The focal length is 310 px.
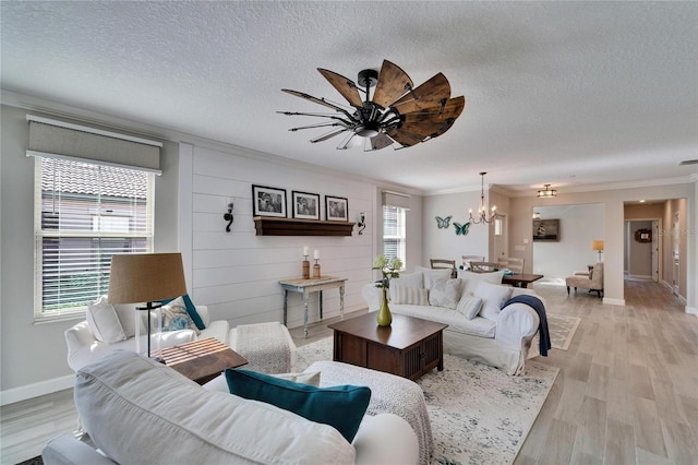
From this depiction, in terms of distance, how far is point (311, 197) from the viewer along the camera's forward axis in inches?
190

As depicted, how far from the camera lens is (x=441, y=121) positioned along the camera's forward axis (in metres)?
2.05

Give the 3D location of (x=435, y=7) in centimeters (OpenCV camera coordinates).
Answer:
(44, -113, 154)

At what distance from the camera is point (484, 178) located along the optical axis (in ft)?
19.2

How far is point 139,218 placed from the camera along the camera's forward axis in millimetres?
3215

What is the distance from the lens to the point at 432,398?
8.49 ft

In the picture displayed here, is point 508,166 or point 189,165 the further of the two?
point 508,166

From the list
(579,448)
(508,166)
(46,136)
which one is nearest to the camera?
(579,448)

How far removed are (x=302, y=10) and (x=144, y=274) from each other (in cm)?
157

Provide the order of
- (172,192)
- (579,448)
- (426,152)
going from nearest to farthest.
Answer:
(579,448) < (172,192) < (426,152)

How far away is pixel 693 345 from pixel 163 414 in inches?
228

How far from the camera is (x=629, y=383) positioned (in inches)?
112

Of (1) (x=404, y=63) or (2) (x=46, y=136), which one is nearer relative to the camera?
(1) (x=404, y=63)

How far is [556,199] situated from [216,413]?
816 centimetres

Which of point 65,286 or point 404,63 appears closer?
point 404,63

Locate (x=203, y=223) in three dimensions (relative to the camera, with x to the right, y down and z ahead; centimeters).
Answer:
(-175, -11, 369)

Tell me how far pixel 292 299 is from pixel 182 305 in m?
1.83

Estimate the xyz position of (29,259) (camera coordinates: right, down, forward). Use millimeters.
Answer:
(-2711, 227, 2602)

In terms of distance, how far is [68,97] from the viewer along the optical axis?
2572 mm

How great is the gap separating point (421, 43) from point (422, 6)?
30cm

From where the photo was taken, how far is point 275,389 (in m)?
1.03

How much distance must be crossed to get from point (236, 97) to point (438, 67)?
1.62 m

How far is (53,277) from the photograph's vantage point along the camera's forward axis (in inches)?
108
